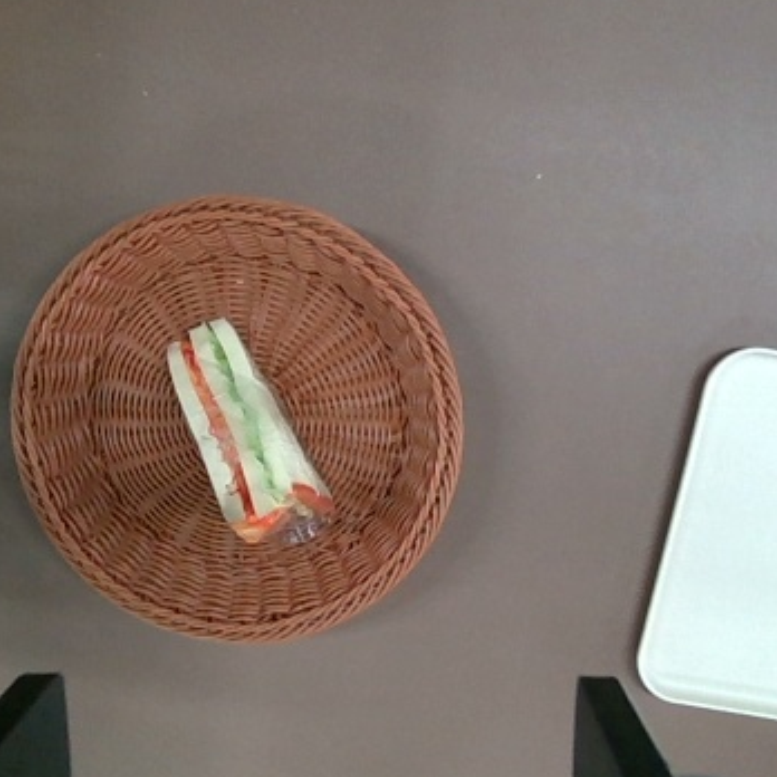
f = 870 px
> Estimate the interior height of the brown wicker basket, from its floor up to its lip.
4.3cm
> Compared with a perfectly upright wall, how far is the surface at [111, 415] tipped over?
85 degrees
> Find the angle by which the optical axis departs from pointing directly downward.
9 degrees
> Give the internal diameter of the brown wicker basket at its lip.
27.3cm
